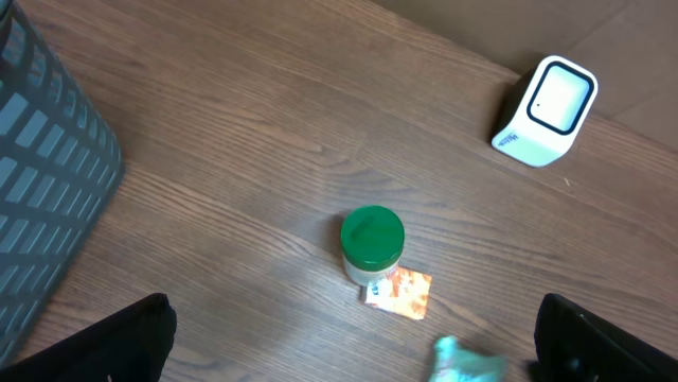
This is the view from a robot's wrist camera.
* **approach-axis distance from the fingertips to the teal wrapper (inches):** 8.5
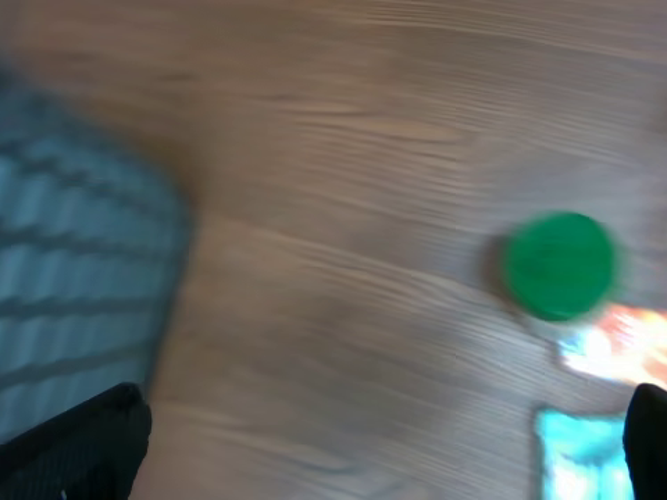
* **approach-axis distance from the fingertips to the green-lidded jar (inches):** 6.7
